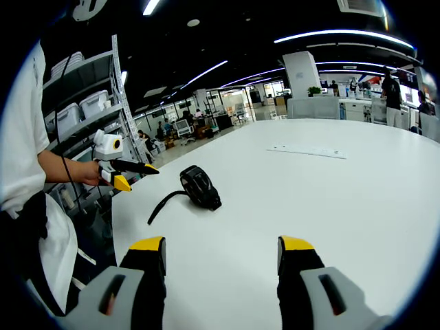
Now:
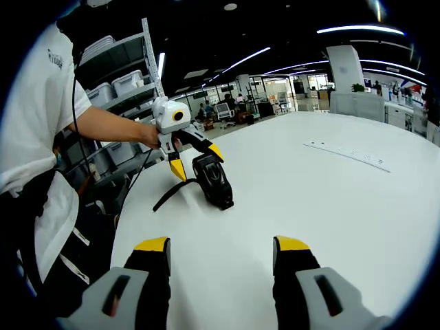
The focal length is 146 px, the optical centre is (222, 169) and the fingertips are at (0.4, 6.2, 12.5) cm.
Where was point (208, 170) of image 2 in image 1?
[198, 178]
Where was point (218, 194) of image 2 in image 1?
[208, 198]
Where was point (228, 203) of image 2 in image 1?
[217, 203]
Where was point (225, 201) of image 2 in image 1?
[215, 202]
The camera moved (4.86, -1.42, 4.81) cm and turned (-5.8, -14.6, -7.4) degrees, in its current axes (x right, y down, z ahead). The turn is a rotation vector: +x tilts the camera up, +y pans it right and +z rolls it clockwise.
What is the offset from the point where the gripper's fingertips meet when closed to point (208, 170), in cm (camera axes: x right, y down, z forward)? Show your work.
Match in image 1: (198, 178)
Lens distortion: small
Corrected for the turn = (198, 178) rotated by (5.8, 14.6, 7.4) degrees = (235, 162)
Disparity in x = 235 - 208 = 27 px
Pixels from centre = 235 - 222 = 13 px
Depth = (focal length * move right - pixels from centre * move ahead) / disparity = (146 * 4.86 - 13 * 4.81) / 27 = (709.56 - 62.53) / 27 = 647.03 / 27 = 24.0 cm
Right of the camera = (x - centre x) * depth / focal length = (208 - 222) * 24.0 / 146 = -2.3 cm
Down from the camera = (y - centre y) * depth / focal length = (170 - 169) * 24.0 / 146 = 0.2 cm
From the fingertips = (right, down, depth) - fingertips = (-2.3, 0.2, 24.0) - (0.4, 6.2, 12.5) = (-2.7, -6.0, 11.5) cm
Between the fingers? no
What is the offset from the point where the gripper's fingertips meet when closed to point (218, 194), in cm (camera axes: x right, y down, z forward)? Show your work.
Match in image 1: (208, 198)
Lens distortion: small
Corrected for the turn = (208, 198) rotated by (5.8, 14.6, 7.4) degrees = (243, 183)
Disparity in x = 243 - 218 = 25 px
Pixels from centre = 243 - 222 = 21 px
Depth = (focal length * move right - pixels from centre * move ahead) / disparity = (146 * 4.86 - 21 * 4.81) / 25 = (709.56 - 101.01) / 25 = 608.55 / 25 = 24.3 cm
Right of the camera = (x - centre x) * depth / focal length = (218 - 222) * 24.3 / 146 = -0.7 cm
Down from the camera = (y - centre y) * depth / focal length = (194 - 169) * 24.3 / 146 = 4.2 cm
From the fingertips = (right, down, depth) - fingertips = (-0.7, 4.2, 24.3) - (0.4, 6.2, 12.5) = (-1.1, -2.0, 11.8) cm
Between the fingers? no
